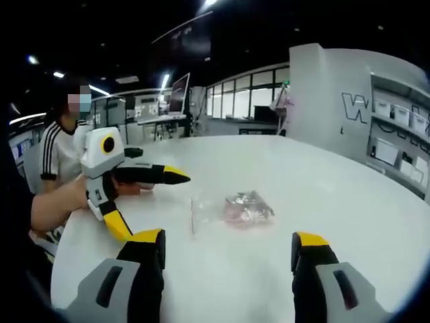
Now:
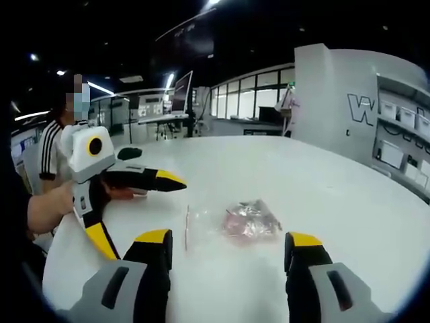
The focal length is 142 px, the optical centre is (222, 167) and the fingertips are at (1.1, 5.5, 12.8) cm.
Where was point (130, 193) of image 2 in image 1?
[137, 188]
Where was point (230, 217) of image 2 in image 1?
[229, 205]
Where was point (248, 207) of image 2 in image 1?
[245, 196]
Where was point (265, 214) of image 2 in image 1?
[259, 202]
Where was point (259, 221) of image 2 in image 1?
[254, 208]
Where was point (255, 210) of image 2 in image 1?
[250, 199]
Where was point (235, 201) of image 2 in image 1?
[233, 192]
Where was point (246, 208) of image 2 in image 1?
[243, 198]
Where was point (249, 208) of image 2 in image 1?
[245, 197]
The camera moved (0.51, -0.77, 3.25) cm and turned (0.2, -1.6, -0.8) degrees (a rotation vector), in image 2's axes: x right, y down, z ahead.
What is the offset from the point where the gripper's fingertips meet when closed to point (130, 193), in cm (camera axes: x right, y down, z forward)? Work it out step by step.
Match in image 1: (137, 188)
Lens distortion: too large to triangulate
Depth ≈ 21.6 cm
Right of the camera ≈ -16.8 cm
Down from the camera ≈ 4.7 cm
Offset = (right, down, depth) − fingertips = (-16.8, 4.7, 21.6) − (1.1, 5.5, 12.8) = (-17.9, -0.8, 8.8) cm
Between the fingers? no
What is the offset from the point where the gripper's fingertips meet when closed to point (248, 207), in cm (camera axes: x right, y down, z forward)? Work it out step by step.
Match in image 1: (245, 196)
Lens distortion: small
With the camera's turn undone = (245, 196) rotated by (-0.2, 1.6, 0.8) degrees = (249, 197)
Shift in y = 197 − 207 = -10 px
Pixels from centre = 197 − 167 = 30 px
Depth = (focal length × move down − pixels from centre × move ahead) ÷ shift = (142 × (-0.77) − 30 × 3.25) ÷ (-10) = (-109.34 − 97.5) ÷ (-10) = -206.84 ÷ (-10) = 20.7 cm
Right of the camera ≈ 4.0 cm
Down from the camera ≈ 6.0 cm
Offset = (right, down, depth) − fingertips = (4.0, 6.0, 20.7) − (1.1, 5.5, 12.8) = (2.9, 0.5, 7.9) cm
Between the fingers? no
